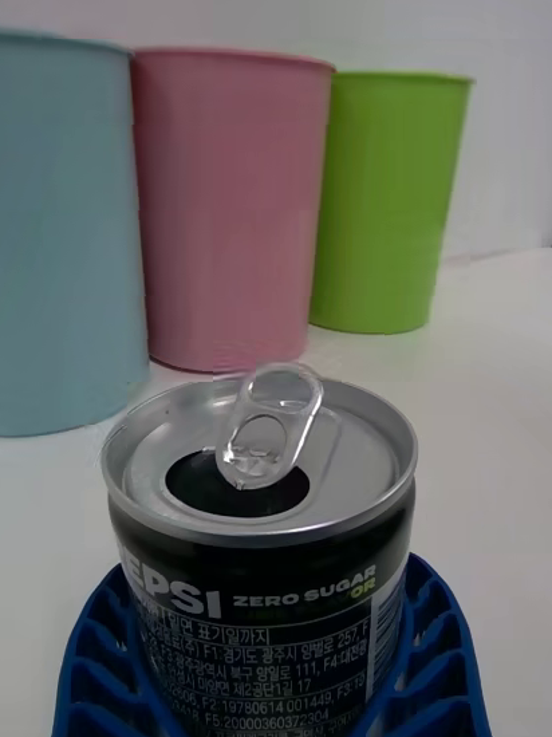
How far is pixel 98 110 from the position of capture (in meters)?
0.292

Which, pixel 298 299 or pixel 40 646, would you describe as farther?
pixel 298 299

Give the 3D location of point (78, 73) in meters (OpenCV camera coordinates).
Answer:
(-0.102, -0.152, 0.273)

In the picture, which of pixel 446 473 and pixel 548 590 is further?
pixel 446 473

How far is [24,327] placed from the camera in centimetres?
30.7

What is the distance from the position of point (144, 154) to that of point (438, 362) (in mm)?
288

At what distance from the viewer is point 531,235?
33.16 inches

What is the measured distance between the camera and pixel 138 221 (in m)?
0.361

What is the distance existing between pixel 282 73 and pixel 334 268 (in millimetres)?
186

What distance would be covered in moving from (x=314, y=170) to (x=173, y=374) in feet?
0.625

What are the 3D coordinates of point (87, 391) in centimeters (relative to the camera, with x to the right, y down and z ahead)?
(-12.3, 1.6, 34.3)

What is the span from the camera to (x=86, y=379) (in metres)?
0.340

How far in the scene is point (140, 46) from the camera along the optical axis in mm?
432

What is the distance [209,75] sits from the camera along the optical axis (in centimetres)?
32.9

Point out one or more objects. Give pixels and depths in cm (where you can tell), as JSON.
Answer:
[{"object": "light blue bin", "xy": [38, 233], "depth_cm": 29.0}, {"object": "can", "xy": [260, 543]}]

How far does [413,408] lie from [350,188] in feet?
0.660

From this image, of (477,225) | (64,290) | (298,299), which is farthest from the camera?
(477,225)

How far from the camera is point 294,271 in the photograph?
0.417 meters
